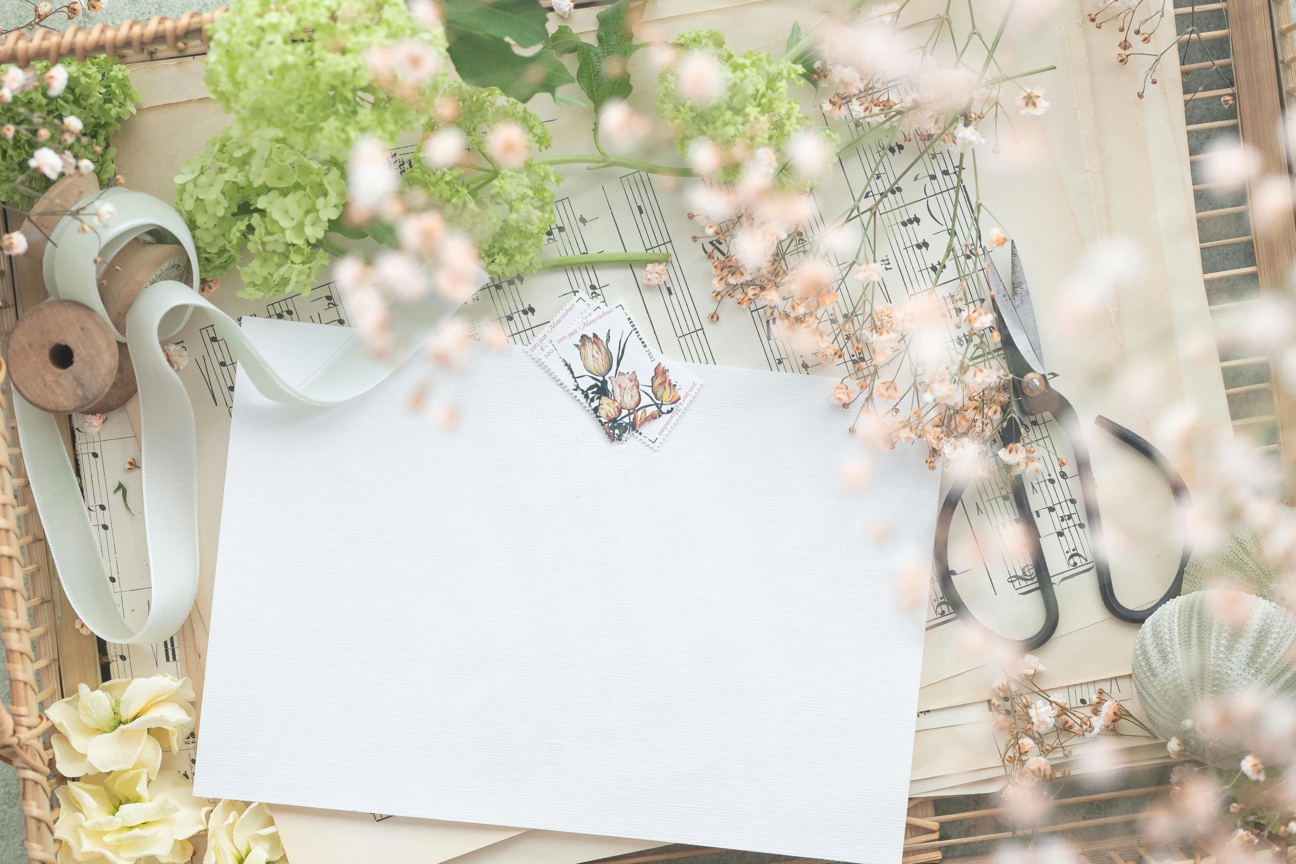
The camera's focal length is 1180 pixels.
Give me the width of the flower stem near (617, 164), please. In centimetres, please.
0.3

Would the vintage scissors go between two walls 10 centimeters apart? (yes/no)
Yes.

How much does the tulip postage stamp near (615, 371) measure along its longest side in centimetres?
4.2

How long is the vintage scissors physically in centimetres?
10.1

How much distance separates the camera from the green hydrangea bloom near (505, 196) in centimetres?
27.8

